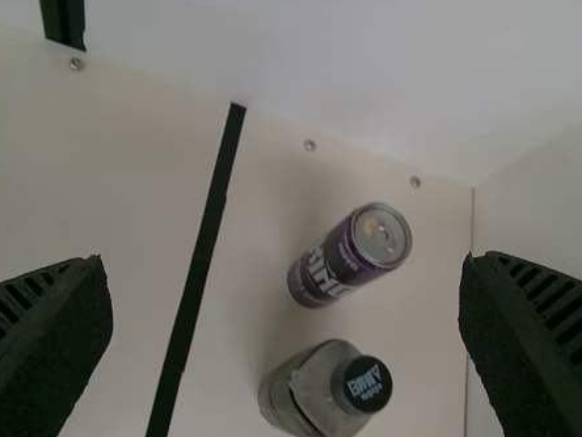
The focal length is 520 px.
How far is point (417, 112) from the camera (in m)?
0.550
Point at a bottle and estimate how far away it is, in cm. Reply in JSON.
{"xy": [328, 390], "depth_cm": 36.1}
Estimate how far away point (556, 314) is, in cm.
8.9
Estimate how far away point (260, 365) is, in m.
0.488
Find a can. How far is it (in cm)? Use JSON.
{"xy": [368, 243], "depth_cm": 40.2}
